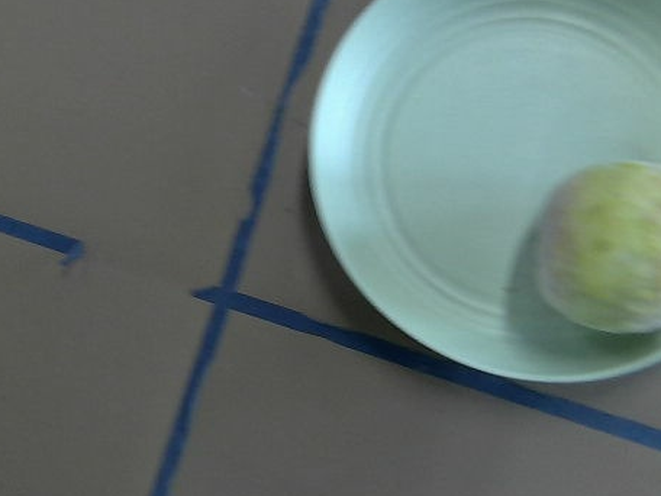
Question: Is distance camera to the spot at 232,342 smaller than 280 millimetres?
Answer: nope

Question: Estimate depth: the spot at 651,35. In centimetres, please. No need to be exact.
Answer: Looks like 36 centimetres.

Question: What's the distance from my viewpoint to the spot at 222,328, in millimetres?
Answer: Estimated at 374 millimetres.

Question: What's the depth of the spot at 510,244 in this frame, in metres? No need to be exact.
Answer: Somewhere near 0.36 metres.

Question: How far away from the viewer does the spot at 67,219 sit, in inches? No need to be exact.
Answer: I'd say 15 inches.

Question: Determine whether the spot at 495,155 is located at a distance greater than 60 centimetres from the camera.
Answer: nope

